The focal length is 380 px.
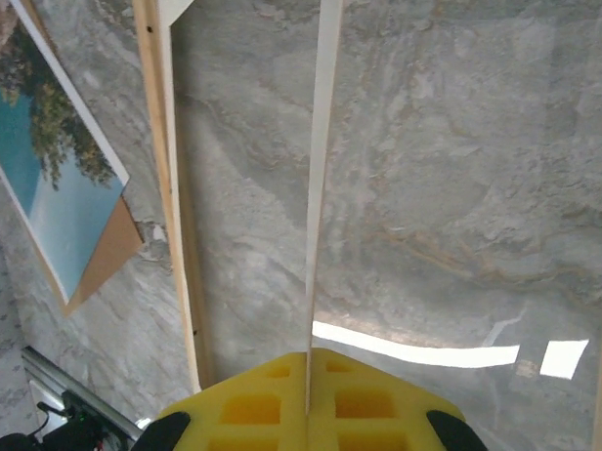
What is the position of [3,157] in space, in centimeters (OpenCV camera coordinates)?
(-46.9, -10.7, 59.8)

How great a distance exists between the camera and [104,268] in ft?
1.558

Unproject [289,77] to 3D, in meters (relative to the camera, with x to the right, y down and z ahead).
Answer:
(-0.007, -0.097, 0.250)

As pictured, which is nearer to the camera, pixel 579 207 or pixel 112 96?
pixel 579 207

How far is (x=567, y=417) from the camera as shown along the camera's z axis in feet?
0.639

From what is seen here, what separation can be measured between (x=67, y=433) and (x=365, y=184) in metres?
0.627

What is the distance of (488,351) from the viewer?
0.212m

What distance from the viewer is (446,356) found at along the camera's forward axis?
0.228 meters

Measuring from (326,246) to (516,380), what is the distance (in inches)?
5.30

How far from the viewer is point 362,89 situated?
0.222 metres

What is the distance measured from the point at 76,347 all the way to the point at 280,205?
0.511m

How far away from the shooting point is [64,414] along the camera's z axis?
0.665 metres

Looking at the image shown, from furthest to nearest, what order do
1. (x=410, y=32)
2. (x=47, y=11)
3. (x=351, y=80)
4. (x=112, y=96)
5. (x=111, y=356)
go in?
(x=111, y=356) → (x=47, y=11) → (x=112, y=96) → (x=351, y=80) → (x=410, y=32)

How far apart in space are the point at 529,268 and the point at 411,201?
0.069 m

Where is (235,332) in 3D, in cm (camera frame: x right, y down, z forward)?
(-6.0, 9.7, 34.5)

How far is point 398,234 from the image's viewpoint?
9.02 inches

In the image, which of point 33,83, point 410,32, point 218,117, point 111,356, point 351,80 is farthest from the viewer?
point 111,356

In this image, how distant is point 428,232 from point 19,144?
596 mm

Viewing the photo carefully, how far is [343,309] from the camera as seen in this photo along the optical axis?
0.874 ft

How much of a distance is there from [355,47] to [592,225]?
0.152 meters

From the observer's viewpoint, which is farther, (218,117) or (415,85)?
(218,117)

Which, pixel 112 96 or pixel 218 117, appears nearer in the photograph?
pixel 218 117

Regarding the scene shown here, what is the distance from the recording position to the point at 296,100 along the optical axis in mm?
251
